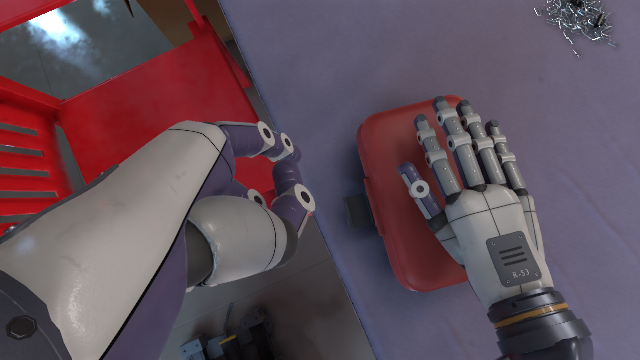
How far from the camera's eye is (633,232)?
0.414 m

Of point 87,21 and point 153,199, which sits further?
point 87,21

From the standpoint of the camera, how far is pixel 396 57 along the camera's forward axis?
450 millimetres

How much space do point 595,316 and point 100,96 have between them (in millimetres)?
1040

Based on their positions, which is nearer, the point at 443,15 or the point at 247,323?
the point at 443,15

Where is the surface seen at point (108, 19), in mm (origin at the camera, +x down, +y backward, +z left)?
(-642, -1276, 846)

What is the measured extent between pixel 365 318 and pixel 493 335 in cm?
16.0

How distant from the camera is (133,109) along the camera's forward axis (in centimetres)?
78.3

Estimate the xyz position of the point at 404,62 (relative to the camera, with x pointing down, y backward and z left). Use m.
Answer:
(-0.166, -0.450, -0.119)

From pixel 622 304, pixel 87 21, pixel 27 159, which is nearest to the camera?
pixel 622 304

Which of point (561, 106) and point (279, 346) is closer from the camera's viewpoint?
point (561, 106)

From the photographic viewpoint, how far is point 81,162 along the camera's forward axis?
0.763 metres

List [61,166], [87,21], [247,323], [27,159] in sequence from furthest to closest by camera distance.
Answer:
[87,21], [247,323], [61,166], [27,159]

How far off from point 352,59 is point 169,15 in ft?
2.855

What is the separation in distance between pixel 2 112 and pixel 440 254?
35.41 inches

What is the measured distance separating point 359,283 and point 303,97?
26.0cm

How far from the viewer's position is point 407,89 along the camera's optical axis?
445mm

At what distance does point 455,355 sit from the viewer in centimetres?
39.2

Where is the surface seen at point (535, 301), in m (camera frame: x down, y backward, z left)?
(0.093, -0.244, -0.165)

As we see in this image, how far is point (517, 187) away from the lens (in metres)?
0.289

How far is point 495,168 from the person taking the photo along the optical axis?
289 mm

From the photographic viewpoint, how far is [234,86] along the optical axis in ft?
2.596

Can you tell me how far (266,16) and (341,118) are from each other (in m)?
0.189
